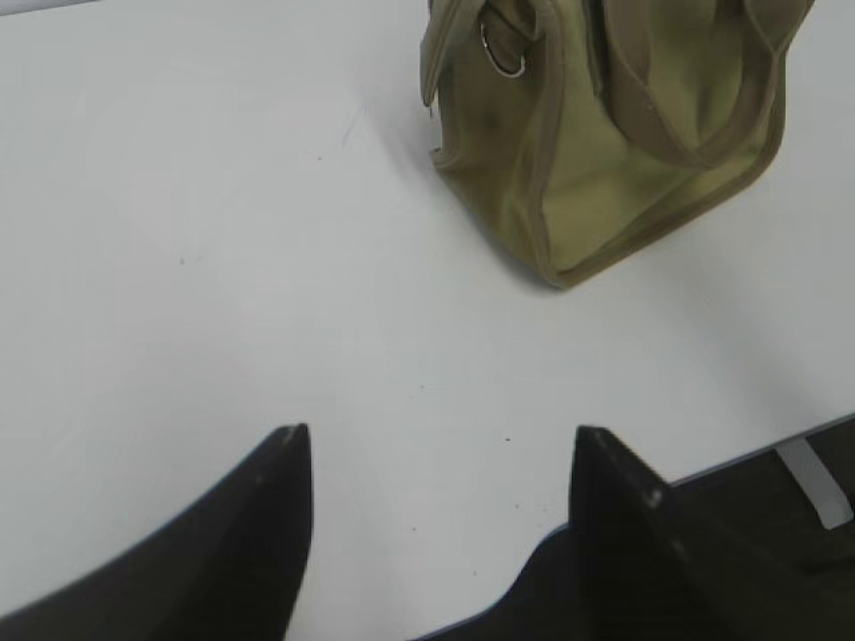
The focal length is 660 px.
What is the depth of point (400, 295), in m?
0.416
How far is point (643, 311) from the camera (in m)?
0.413
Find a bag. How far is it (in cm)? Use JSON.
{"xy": [608, 147], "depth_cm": 36.4}
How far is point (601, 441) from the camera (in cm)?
10.9
